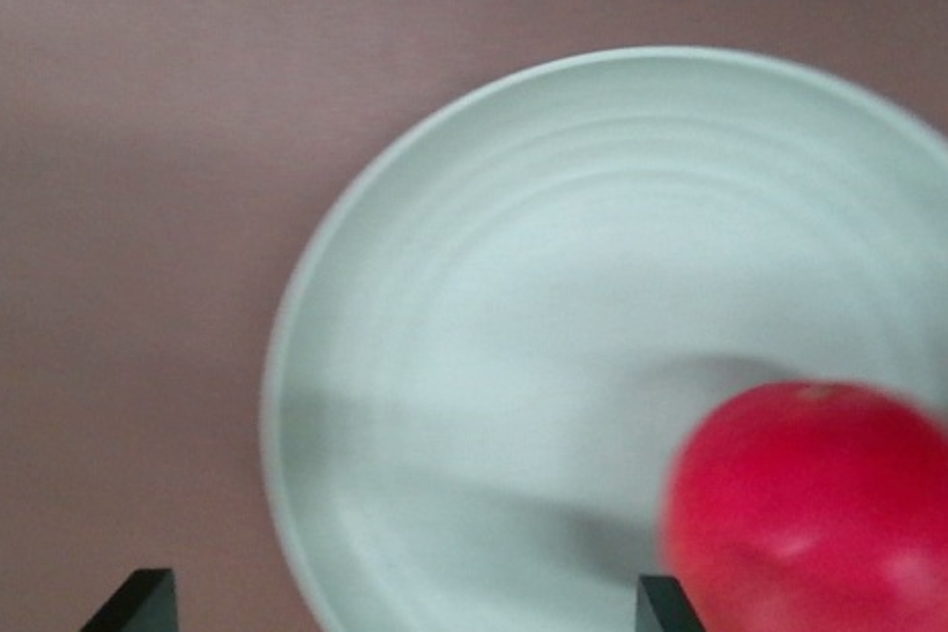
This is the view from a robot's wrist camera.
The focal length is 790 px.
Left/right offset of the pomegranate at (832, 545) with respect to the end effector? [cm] 9 cm right
